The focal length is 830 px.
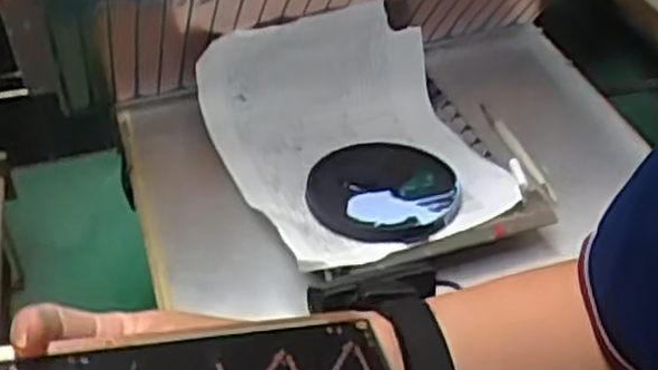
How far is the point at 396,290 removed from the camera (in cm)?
45.1

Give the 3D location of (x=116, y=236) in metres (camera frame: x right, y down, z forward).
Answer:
(-0.364, 0.089, 1.448)

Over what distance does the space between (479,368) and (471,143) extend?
0.350 meters

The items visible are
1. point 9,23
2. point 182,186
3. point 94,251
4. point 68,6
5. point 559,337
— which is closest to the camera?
point 559,337

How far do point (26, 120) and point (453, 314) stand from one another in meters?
1.110

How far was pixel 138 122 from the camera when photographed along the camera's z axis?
792 millimetres

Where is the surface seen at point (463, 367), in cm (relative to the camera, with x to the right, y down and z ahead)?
(6.7, 9.1, 41.3)

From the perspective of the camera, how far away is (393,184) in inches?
26.84

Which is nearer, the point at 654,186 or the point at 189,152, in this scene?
the point at 654,186

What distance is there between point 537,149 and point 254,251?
0.298 meters

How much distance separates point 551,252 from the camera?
0.670 metres

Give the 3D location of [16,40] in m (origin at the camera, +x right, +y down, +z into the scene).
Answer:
(-0.258, -0.119, 0.700)

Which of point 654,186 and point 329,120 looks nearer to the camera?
point 654,186

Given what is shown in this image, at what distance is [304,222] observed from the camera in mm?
648

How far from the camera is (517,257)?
0.658 meters

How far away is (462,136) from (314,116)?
0.135 metres

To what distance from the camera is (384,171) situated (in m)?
0.695

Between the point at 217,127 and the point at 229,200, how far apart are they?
85 mm

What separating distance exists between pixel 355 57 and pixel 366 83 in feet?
0.094

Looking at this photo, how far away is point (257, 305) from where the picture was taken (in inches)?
25.66

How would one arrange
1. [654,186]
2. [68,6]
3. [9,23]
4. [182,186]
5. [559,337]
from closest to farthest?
[654,186] → [559,337] → [68,6] → [9,23] → [182,186]

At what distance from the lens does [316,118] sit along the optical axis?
2.496 ft
